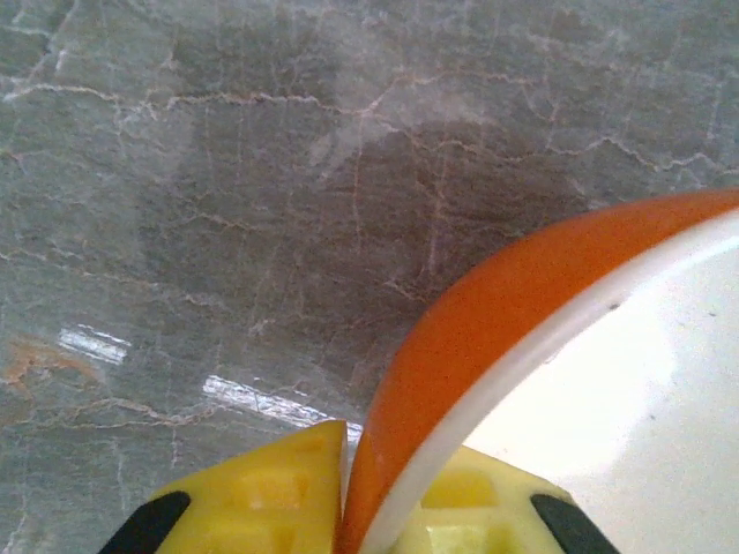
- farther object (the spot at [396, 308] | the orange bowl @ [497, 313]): spot at [396, 308]
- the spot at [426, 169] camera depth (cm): 9.9
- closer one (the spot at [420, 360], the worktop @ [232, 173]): spot at [420, 360]
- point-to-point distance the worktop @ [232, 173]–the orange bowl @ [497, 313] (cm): 5.9
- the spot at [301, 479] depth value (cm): 7.0
